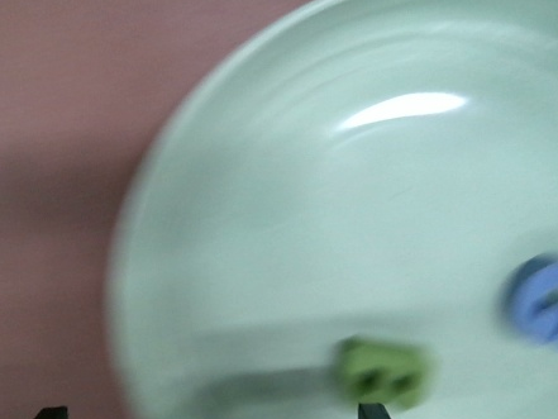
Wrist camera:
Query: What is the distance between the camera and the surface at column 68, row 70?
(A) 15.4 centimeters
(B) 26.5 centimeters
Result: A
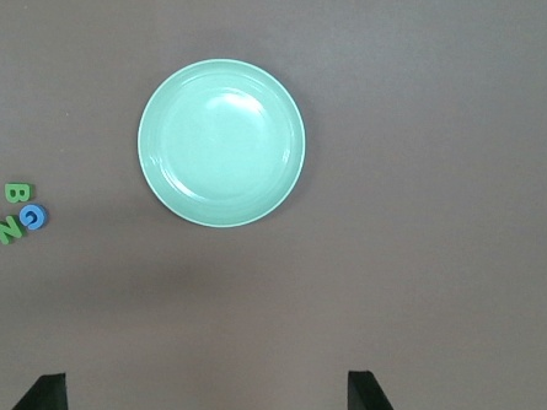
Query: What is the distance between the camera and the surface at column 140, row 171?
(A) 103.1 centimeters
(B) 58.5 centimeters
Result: B
